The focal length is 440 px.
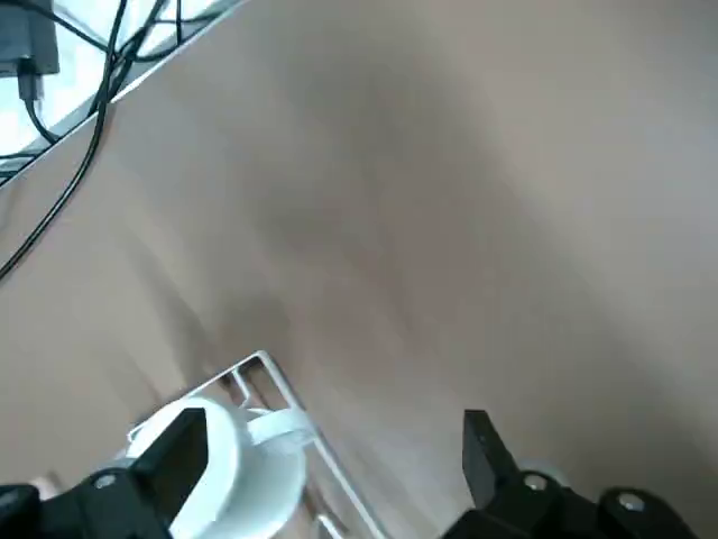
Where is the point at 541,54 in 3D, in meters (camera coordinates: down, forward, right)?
(-0.179, 0.348, 0.146)

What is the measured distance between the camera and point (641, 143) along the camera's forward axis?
0.351 metres

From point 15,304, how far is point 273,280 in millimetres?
218

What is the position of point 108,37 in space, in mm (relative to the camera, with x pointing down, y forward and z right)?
(-197, 357, -209)

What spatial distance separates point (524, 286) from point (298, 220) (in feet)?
0.631

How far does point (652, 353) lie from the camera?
35.8 centimetres

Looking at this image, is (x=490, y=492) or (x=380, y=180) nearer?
(x=490, y=492)

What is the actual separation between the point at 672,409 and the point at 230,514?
1.173 feet

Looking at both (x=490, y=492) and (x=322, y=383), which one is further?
(x=322, y=383)

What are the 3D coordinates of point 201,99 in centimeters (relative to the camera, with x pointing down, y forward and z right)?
(-14.4, 35.4, -13.0)

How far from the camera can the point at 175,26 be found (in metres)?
0.354

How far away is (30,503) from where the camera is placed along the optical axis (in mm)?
92

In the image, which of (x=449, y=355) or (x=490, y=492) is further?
(x=449, y=355)

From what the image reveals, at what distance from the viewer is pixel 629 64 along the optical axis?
348 mm

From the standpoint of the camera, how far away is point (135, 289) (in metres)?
0.359

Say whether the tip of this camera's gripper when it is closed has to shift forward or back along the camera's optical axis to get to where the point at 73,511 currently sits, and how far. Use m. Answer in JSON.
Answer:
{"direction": "back", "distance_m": 0.065}

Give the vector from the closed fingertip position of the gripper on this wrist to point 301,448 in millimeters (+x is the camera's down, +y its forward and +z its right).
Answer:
(52, 101, -27)

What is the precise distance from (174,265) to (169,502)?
275mm

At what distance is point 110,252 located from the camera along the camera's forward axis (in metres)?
0.359

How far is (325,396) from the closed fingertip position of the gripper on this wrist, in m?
0.212

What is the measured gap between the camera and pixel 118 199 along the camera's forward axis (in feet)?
1.172

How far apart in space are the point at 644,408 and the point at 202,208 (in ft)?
1.320

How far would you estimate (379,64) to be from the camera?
1.149ft

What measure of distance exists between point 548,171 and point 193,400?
30.9cm

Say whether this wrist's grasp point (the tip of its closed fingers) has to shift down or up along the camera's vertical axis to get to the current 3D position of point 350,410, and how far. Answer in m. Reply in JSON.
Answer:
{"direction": "down", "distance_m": 0.061}
